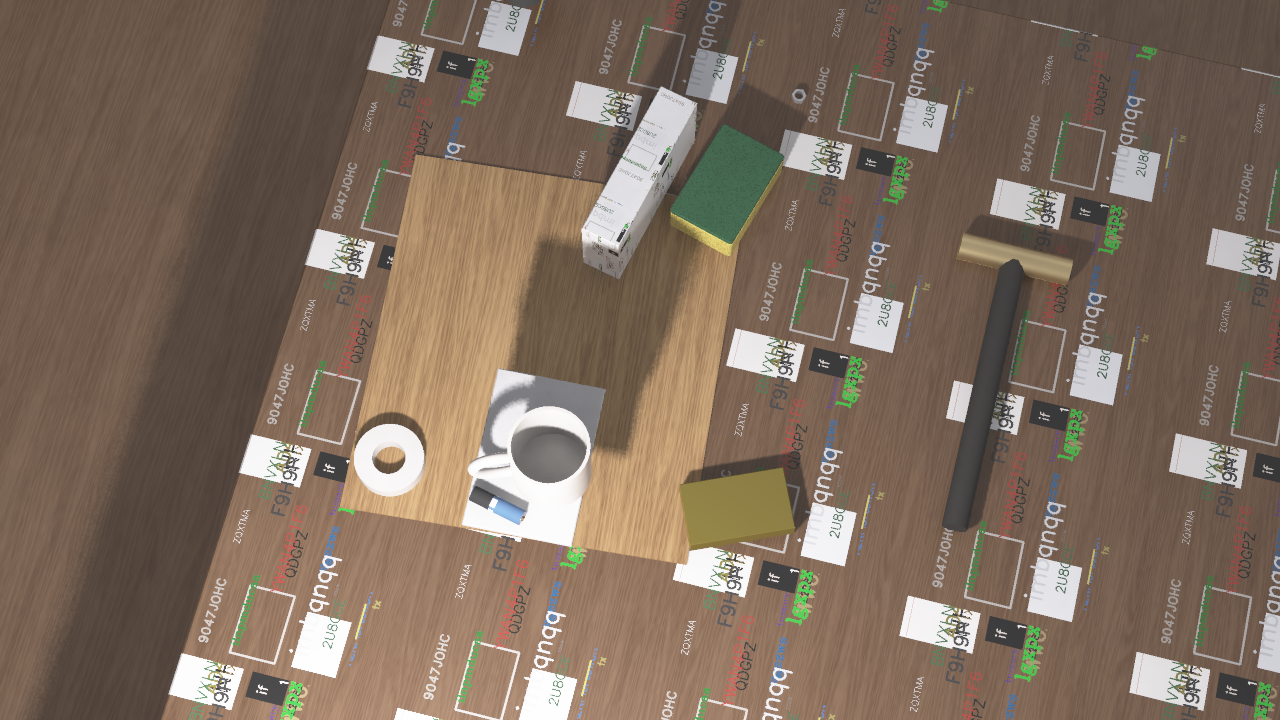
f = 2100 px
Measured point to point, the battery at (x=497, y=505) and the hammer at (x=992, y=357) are 0.52 m apart.
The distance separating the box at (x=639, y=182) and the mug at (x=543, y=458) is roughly 0.31 m.
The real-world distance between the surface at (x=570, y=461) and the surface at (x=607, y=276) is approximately 0.28 m.
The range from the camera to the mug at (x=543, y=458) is 1.86 m.
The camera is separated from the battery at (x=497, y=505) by 1.84 m.
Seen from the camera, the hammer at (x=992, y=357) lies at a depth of 2.03 m.
